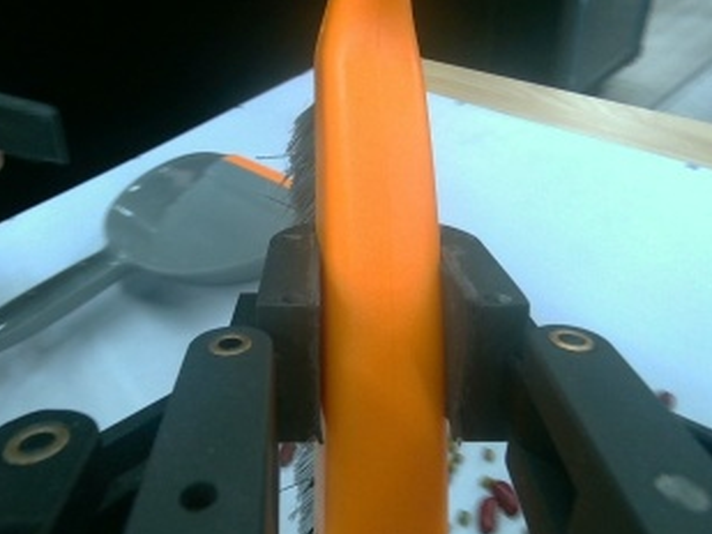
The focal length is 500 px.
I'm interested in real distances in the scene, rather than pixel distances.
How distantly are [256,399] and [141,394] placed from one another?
0.242 m

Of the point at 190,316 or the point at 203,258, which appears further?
the point at 203,258

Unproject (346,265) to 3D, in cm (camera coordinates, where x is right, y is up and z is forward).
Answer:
(-0.2, 0.0, 8.7)

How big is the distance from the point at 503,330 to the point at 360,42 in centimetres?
5.6

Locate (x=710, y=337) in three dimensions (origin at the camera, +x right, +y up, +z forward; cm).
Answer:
(17.6, -3.5, 25.5)

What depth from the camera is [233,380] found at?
0.064m

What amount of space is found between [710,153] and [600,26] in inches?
55.31

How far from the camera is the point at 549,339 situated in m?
0.075

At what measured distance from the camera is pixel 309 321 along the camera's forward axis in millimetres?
76

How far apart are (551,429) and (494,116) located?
42.3 centimetres

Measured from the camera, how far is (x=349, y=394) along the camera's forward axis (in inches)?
3.30

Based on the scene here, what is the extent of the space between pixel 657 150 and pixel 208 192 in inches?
14.35

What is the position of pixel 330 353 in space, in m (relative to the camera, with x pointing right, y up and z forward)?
(-0.004, -0.015, 0.086)

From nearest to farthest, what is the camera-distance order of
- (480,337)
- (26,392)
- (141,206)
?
(480,337), (26,392), (141,206)

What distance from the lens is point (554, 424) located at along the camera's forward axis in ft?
0.212

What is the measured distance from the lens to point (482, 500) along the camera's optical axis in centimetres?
20.9

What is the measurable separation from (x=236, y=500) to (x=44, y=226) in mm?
445

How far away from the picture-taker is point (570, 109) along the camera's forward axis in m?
0.471

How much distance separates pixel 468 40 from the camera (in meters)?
1.373

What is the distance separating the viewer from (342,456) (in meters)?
0.083

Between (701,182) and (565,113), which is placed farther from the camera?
(565,113)

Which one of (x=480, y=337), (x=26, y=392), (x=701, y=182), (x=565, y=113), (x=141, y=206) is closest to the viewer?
(x=480, y=337)

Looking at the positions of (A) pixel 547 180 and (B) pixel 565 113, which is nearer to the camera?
(A) pixel 547 180
